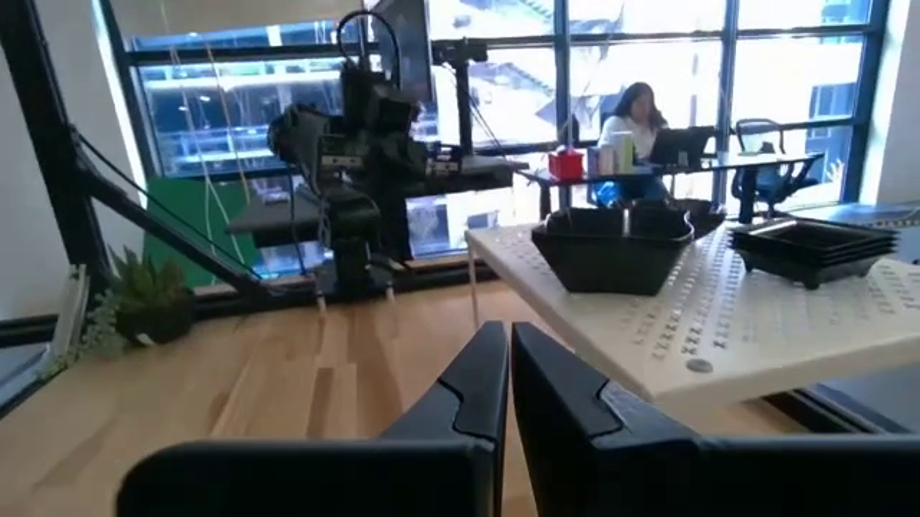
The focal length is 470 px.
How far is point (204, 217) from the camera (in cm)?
310.7
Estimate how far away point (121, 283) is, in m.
0.589
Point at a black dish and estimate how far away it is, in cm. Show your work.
Pixel: (611, 252)
Endpoints: (539, 251), (682, 251)
Apparent size = 682 - 539 = 143 px
Physical size ~ 7.5 cm
Depth = focal length * physical size / apparent size = 470 * 7.5 / 143 = 24.7 cm
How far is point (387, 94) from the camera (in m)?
0.539
